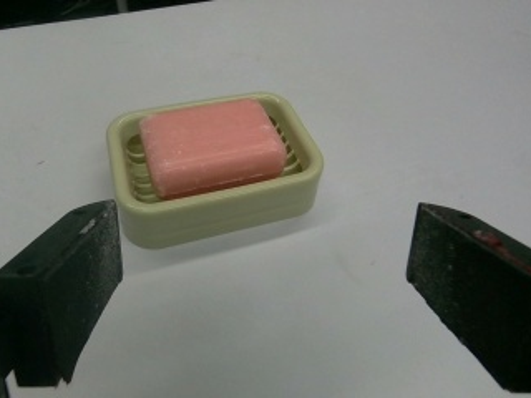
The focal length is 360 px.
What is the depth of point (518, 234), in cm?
22.7
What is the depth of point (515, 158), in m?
0.271
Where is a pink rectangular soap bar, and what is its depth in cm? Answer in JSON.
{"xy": [213, 146], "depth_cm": 19.6}
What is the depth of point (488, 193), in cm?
24.8
